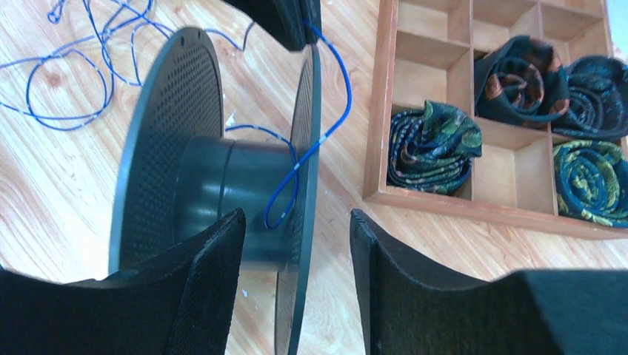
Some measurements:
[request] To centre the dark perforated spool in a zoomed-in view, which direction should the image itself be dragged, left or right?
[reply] right
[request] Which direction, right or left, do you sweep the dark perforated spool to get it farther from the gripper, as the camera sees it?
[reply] left
